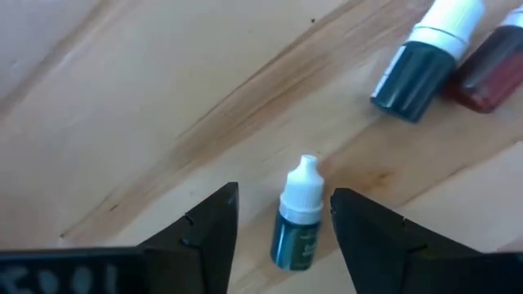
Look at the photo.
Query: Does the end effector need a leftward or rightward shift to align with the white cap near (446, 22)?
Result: right
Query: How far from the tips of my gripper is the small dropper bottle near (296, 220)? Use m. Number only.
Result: 0.010
